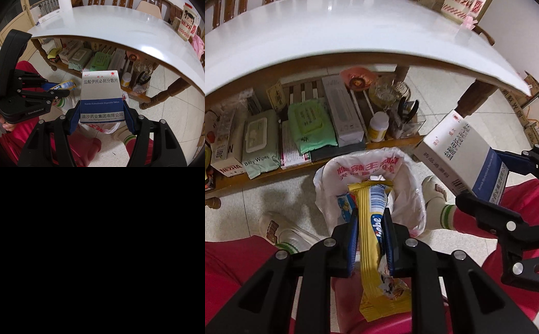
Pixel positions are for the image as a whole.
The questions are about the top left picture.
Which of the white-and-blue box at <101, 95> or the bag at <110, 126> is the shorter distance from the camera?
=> the white-and-blue box
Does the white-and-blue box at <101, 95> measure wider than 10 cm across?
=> no
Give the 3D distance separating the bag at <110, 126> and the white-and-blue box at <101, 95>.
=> 293 mm
